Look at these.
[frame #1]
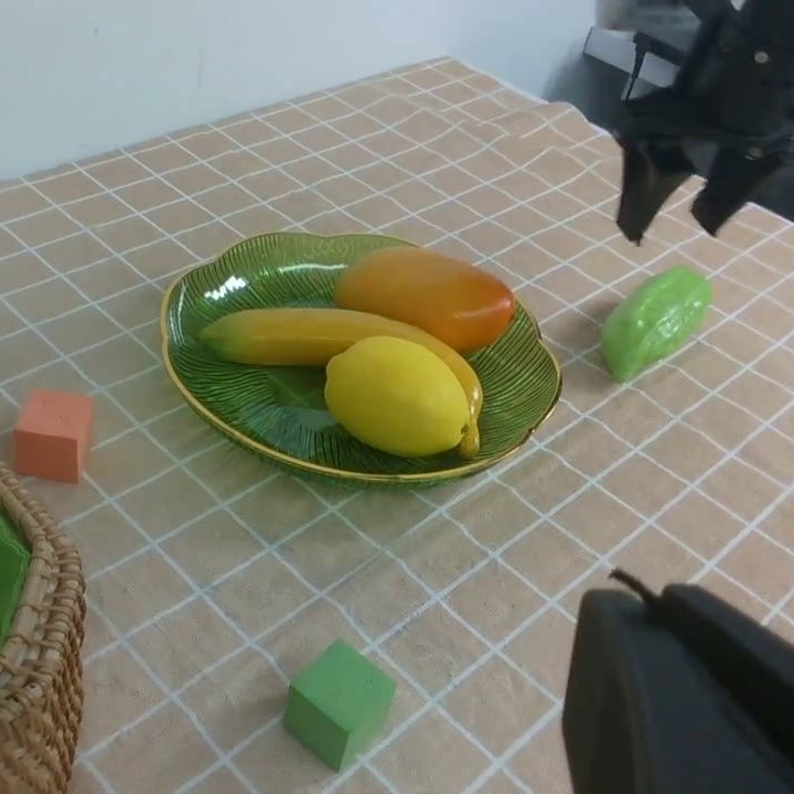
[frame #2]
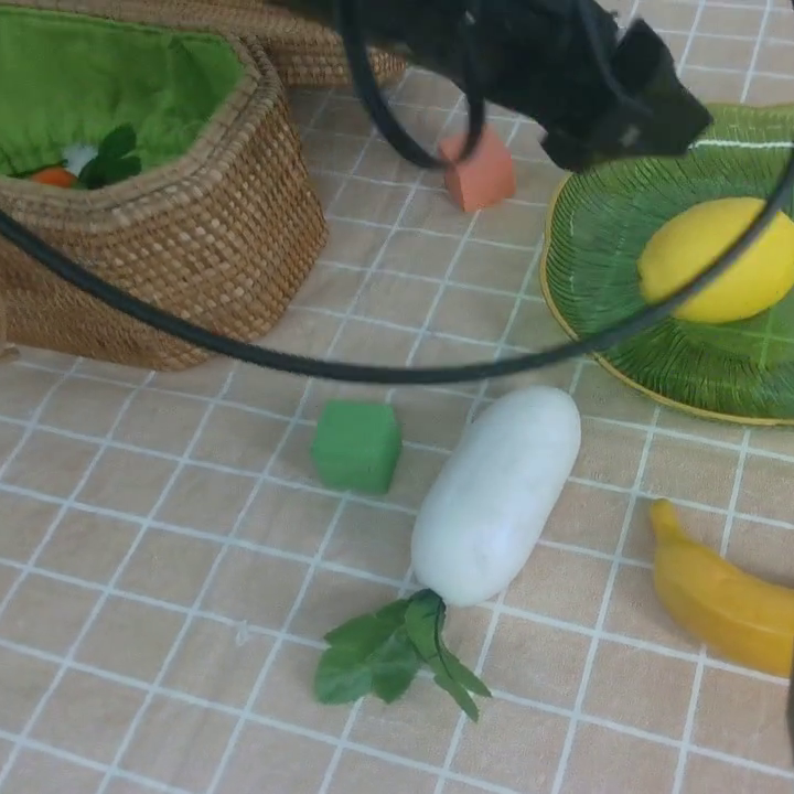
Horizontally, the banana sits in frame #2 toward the right.
